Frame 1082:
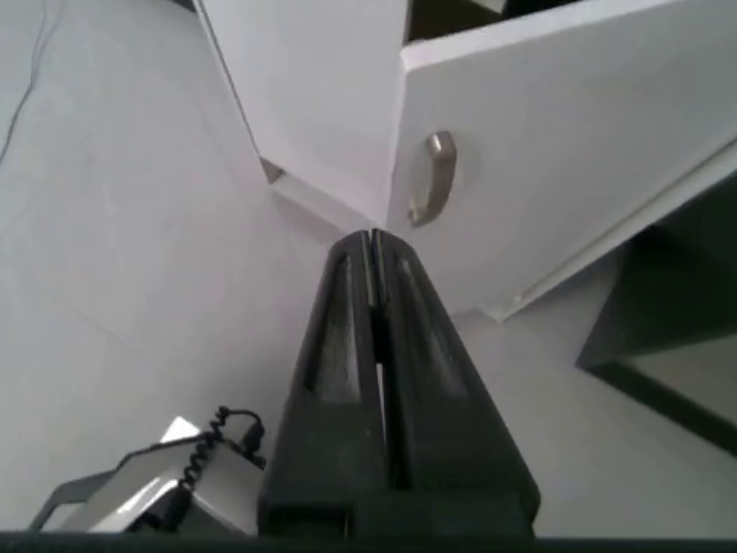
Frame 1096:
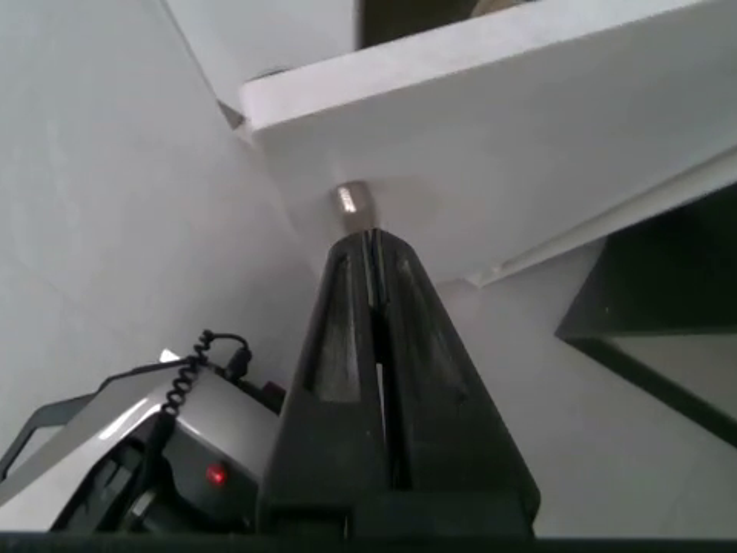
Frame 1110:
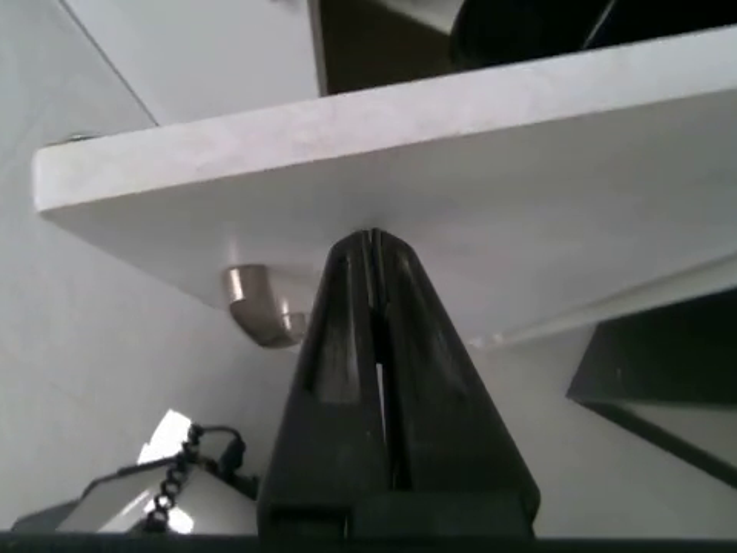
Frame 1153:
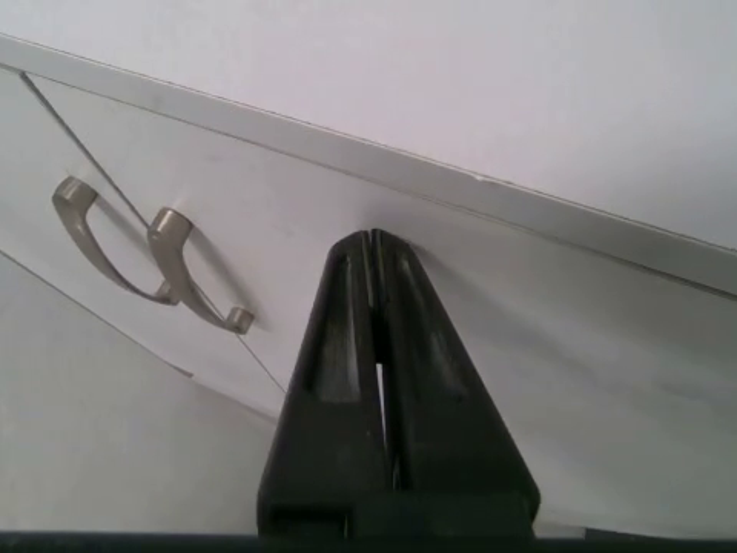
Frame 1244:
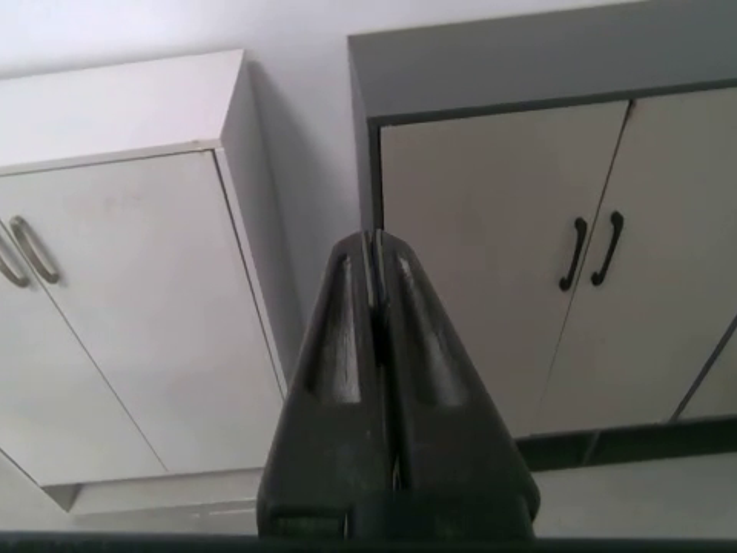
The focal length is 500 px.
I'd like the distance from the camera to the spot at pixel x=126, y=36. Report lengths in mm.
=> 707 millimeters
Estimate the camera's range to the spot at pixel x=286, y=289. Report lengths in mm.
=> 907 millimeters
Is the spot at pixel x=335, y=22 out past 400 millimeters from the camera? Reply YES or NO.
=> YES
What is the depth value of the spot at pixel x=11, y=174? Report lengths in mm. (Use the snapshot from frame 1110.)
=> 1053 millimeters
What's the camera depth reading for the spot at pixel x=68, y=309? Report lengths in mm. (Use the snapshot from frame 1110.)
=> 973 millimeters
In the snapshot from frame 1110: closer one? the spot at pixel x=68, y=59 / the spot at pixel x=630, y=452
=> the spot at pixel x=630, y=452
